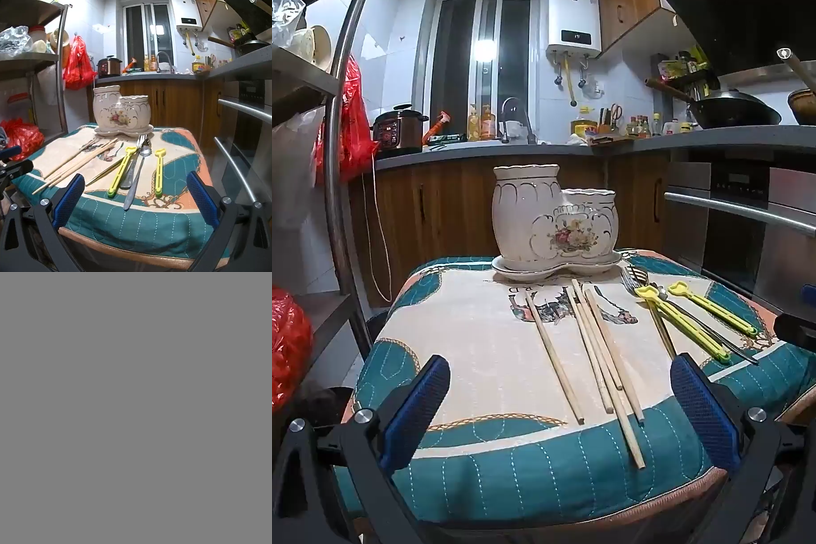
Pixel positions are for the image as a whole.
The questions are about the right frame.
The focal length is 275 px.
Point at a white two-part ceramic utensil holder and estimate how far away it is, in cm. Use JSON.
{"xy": [555, 220], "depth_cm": 32.9}
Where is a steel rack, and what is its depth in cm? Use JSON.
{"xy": [333, 178], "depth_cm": 35.1}
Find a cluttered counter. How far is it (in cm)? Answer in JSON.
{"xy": [517, 147], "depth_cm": 105.1}
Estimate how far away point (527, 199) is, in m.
0.310
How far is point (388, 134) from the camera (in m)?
0.955
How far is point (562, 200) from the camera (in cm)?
33.8
